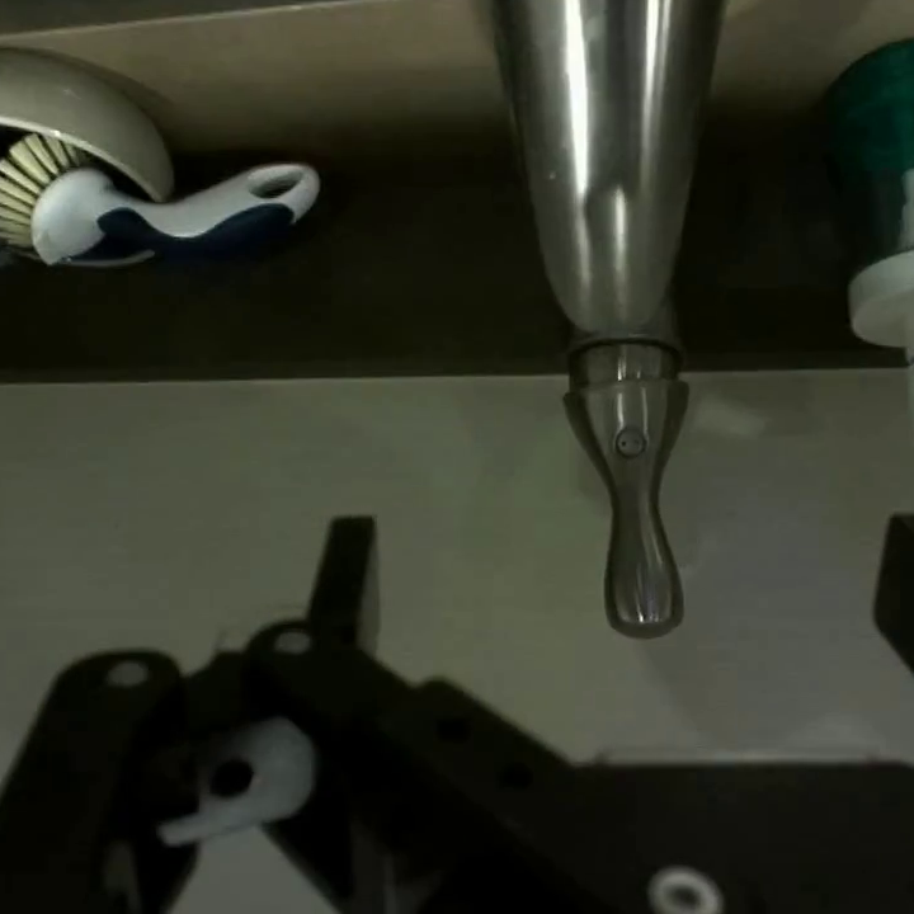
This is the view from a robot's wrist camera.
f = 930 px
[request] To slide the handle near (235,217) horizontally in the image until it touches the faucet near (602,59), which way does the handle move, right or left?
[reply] right
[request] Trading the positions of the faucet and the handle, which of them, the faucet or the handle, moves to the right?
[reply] the handle
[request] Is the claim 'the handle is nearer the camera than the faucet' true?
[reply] no
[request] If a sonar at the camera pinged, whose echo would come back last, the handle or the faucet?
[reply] the handle
